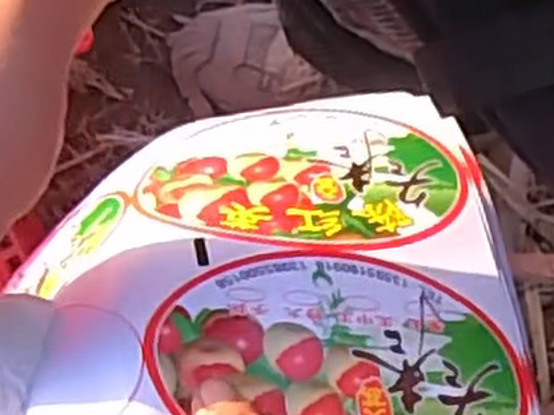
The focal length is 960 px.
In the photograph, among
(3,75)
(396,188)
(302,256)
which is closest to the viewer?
(3,75)

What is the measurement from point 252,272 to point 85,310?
0.072 meters

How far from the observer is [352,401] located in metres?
0.386

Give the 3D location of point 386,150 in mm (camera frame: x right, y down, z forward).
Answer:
(56, -28, 496)

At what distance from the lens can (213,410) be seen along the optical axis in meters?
0.346

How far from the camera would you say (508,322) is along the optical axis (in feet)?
1.429

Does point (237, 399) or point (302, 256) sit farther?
point (302, 256)

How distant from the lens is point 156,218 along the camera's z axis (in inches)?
17.49

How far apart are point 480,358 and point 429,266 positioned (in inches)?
1.97

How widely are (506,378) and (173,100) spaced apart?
47.4 centimetres

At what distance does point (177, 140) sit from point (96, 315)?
0.458 feet

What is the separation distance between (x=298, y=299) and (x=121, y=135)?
42.8 centimetres

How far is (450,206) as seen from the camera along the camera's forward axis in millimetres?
472

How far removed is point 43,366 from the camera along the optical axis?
367 millimetres

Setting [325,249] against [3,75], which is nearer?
[3,75]

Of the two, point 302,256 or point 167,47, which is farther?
point 167,47

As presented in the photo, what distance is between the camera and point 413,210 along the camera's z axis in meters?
0.462

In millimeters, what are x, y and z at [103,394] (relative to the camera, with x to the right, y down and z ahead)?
(-65, 69, 352)

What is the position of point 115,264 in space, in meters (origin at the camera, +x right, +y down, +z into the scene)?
(-0.071, 0.025, 0.419)

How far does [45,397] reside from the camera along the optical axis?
1.160ft

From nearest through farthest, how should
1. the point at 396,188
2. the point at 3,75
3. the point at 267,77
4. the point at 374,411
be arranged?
1. the point at 3,75
2. the point at 374,411
3. the point at 396,188
4. the point at 267,77

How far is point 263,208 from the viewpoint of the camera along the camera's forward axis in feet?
1.463

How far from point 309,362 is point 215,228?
0.082 meters
